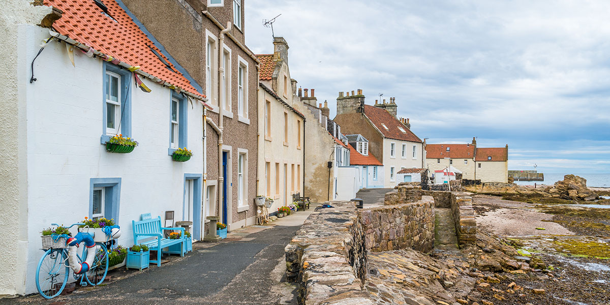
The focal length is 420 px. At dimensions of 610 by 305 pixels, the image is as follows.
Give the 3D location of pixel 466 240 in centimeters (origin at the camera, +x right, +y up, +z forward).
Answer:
(575, -314, 1513)

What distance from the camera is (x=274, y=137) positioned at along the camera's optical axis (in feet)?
65.0

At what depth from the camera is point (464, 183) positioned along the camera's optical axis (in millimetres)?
63500

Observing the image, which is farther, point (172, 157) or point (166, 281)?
point (172, 157)

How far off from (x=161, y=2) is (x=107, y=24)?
2359 millimetres

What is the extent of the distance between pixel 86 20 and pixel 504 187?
192 feet

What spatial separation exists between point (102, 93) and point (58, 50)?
3.79ft

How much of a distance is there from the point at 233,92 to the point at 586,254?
14.5 m

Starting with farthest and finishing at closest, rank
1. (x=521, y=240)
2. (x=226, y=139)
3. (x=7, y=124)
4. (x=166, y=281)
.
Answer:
(x=521, y=240)
(x=226, y=139)
(x=166, y=281)
(x=7, y=124)

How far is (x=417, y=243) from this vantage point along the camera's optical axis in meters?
13.2

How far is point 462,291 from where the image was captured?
1038cm

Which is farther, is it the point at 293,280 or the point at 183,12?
the point at 183,12

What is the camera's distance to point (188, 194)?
11.3 metres

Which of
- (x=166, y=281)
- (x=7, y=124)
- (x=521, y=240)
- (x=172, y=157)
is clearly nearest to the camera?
(x=7, y=124)

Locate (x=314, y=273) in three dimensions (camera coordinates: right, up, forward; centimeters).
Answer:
(10, -134, 471)

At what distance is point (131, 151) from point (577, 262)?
14857 mm

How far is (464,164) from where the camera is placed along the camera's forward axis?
252 ft

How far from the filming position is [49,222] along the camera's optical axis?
638 centimetres

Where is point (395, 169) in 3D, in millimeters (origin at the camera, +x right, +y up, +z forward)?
(10396, -1904, 48906)

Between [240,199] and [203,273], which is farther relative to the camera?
[240,199]

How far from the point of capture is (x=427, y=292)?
927cm

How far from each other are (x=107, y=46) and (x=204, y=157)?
4438 millimetres

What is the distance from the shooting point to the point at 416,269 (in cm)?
1055
